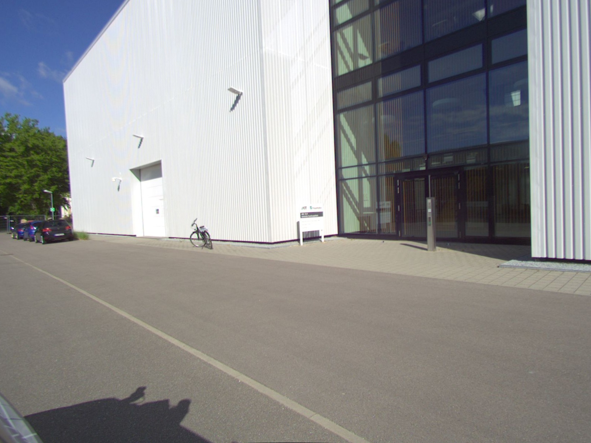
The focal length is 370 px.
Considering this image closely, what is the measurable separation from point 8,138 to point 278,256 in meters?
53.6

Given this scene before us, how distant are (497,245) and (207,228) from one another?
9813mm

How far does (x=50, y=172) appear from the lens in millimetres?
46748

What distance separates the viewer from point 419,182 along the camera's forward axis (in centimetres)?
1336

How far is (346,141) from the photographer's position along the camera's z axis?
16.8 meters

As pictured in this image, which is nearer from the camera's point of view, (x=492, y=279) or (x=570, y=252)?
(x=492, y=279)

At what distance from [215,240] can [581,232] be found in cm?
1338

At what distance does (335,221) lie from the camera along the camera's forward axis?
1626 centimetres

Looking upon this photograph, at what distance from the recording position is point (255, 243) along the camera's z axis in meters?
14.8

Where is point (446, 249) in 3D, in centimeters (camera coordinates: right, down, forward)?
(434, 78, 1064)

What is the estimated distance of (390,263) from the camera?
8668 mm

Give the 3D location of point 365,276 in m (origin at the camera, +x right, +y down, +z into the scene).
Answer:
(1.40, 1.06, 7.32)

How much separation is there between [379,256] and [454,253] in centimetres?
194

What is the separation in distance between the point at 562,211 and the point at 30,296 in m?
10.5

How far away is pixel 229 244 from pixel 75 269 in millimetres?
5583

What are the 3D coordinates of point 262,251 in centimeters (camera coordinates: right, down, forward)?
(-110, 98, 1246)

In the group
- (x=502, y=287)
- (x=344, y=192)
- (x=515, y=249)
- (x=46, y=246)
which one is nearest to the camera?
(x=502, y=287)

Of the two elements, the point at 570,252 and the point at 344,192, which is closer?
the point at 570,252

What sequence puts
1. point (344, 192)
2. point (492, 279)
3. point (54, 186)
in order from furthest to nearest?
point (54, 186) > point (344, 192) > point (492, 279)

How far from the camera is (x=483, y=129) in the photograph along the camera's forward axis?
11789mm

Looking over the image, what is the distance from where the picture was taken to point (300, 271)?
332 inches

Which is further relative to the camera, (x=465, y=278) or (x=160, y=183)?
(x=160, y=183)

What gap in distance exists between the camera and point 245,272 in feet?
28.4
